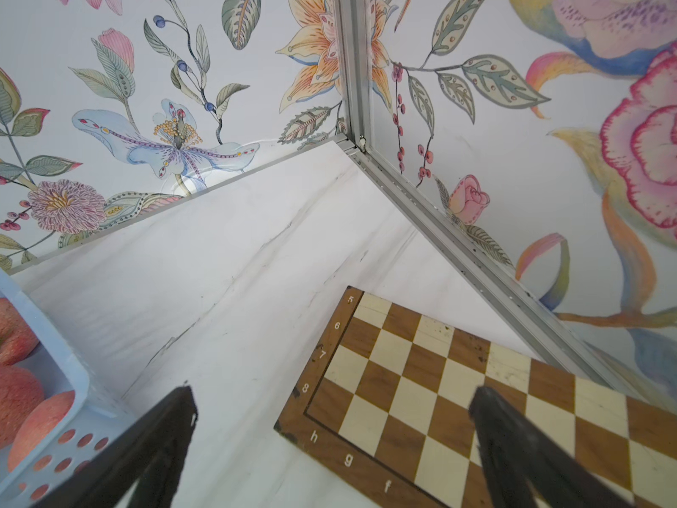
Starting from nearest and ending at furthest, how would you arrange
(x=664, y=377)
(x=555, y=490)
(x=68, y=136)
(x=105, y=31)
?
(x=555, y=490)
(x=664, y=377)
(x=105, y=31)
(x=68, y=136)

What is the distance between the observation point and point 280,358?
0.259m

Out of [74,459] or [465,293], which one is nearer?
[74,459]

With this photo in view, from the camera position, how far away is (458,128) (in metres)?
0.319

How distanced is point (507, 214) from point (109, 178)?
53.3 centimetres

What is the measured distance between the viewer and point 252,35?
14.84 inches

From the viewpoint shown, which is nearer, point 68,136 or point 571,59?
point 571,59

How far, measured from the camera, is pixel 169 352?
275 mm

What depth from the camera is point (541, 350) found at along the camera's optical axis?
0.271m

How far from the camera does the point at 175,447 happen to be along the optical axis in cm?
8.7

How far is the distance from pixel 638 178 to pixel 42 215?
656mm

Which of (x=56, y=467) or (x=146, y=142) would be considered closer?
(x=56, y=467)

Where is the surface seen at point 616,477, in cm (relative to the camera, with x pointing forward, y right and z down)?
(16.5, 15.2, 11.4)

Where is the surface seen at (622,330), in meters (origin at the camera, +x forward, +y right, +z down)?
(0.244, 0.235, 0.059)

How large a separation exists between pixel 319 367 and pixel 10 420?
24.8 centimetres

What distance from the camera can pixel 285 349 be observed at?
0.263 m

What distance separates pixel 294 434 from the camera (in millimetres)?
195

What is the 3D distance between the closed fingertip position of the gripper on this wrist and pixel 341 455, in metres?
0.115

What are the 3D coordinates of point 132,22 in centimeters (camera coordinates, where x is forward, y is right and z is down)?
(32.1, -24.5, -25.7)

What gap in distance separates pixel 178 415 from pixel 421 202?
39.3 centimetres

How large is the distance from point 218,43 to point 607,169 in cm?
44.1

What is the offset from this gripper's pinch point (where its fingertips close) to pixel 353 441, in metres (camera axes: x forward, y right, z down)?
(0.093, 0.012, 0.066)

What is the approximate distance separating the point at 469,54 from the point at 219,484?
401 millimetres

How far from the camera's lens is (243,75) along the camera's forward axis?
403 millimetres

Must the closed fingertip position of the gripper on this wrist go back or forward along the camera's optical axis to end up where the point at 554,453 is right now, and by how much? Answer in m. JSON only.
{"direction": "back", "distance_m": 0.028}

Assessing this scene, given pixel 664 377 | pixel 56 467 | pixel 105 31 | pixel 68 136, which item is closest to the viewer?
pixel 56 467

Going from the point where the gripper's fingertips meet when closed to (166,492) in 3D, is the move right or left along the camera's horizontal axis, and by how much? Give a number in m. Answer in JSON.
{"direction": "left", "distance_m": 0.047}
